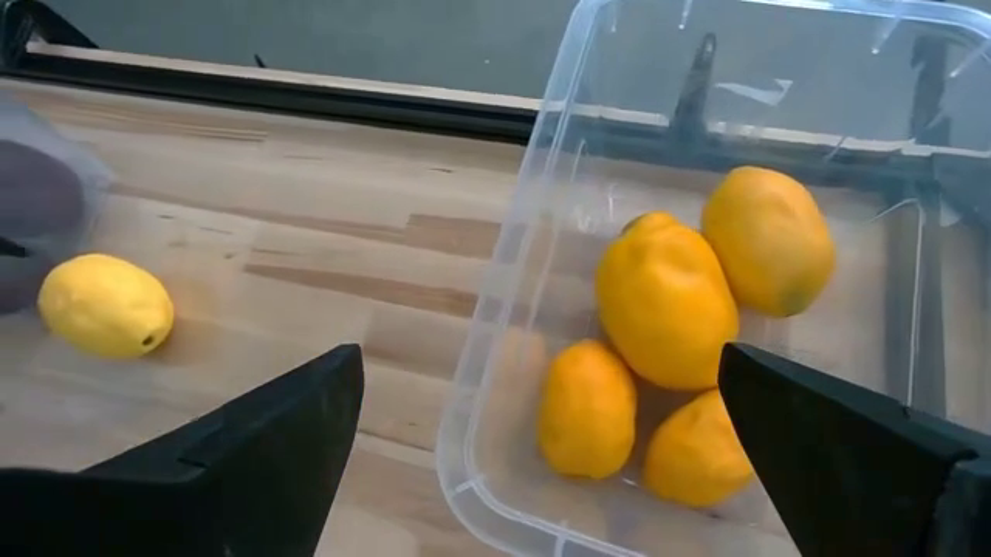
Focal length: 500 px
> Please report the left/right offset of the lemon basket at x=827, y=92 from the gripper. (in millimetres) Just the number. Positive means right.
+146
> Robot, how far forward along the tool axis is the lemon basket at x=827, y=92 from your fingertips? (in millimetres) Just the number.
164
